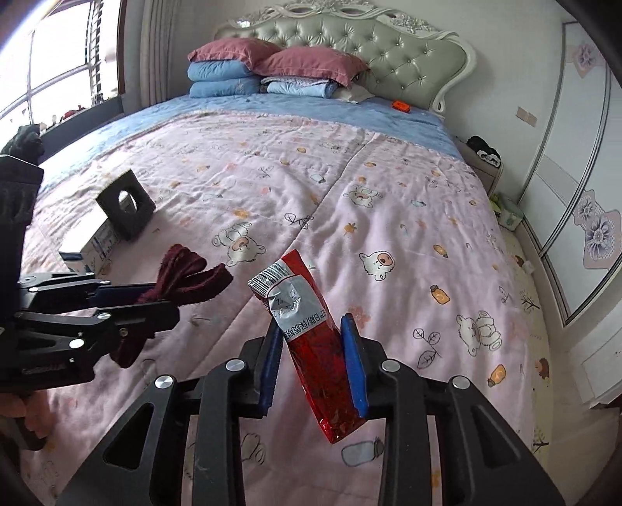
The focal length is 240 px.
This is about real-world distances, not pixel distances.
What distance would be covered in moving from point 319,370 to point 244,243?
6.05 inches

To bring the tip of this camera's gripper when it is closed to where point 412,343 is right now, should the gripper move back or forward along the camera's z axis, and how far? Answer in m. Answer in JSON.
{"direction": "forward", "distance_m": 0.039}

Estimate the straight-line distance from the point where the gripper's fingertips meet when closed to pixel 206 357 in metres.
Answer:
0.080

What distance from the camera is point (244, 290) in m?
0.190

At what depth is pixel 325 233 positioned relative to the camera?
0.820 feet

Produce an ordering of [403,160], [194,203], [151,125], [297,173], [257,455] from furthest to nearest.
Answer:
[151,125] → [403,160] → [297,173] → [194,203] → [257,455]

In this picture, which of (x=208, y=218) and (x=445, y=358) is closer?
(x=445, y=358)

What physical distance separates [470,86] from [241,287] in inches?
76.89

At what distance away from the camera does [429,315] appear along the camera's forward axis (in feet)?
0.616

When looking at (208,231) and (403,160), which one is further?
(403,160)

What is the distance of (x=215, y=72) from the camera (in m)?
1.124

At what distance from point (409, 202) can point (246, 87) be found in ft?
4.670

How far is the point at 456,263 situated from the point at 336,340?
0.206 m

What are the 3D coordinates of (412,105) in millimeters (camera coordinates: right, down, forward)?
(705, -1070, 1267)

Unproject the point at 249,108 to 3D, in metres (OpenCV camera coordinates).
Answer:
(-0.241, -0.612, 0.792)

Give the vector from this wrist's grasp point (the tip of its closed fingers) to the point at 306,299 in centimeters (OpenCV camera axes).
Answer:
(-0.3, -1.8, -1.3)

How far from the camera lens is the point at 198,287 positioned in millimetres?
139

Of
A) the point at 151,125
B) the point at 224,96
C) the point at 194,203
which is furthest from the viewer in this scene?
the point at 224,96

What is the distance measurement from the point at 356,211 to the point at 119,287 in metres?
0.257

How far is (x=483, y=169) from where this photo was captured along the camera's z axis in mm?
1144

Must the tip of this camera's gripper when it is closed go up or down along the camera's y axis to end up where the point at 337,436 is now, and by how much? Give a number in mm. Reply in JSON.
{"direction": "down", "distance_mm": 47}

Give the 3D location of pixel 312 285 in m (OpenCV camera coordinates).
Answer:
(0.001, 0.012, 0.125)

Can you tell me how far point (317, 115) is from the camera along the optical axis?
2.365ft

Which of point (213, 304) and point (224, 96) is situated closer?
point (213, 304)

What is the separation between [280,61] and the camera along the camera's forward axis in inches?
41.21

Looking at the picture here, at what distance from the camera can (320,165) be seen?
0.369 metres

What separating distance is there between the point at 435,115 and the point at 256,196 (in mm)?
1542
